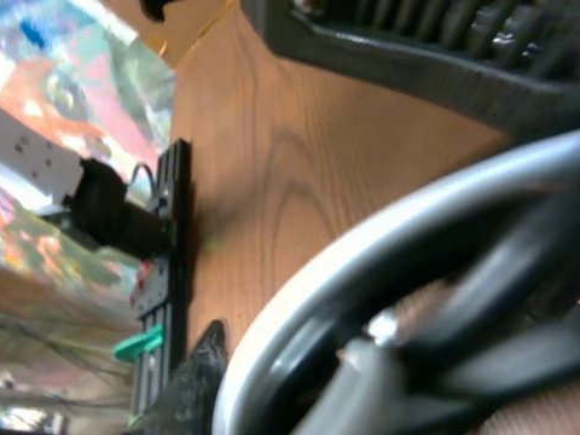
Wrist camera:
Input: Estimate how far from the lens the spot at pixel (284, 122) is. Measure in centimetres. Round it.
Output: 48 cm
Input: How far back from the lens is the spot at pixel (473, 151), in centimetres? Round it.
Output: 30 cm
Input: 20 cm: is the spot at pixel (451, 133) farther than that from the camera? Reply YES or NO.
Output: YES
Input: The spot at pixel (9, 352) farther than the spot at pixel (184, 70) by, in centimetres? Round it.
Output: 49 cm
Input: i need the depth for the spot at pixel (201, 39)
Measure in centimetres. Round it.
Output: 85 cm
